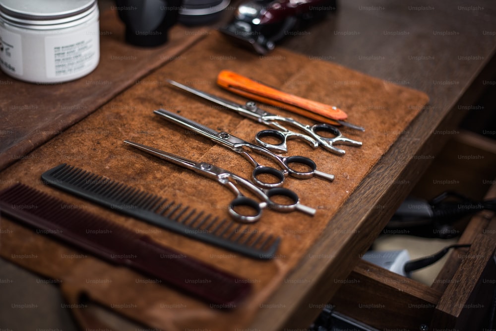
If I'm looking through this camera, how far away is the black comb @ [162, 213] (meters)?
0.566
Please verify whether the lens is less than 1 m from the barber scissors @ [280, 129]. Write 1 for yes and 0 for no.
1
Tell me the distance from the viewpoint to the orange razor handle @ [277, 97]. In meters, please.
0.678
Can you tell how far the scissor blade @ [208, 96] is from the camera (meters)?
0.681
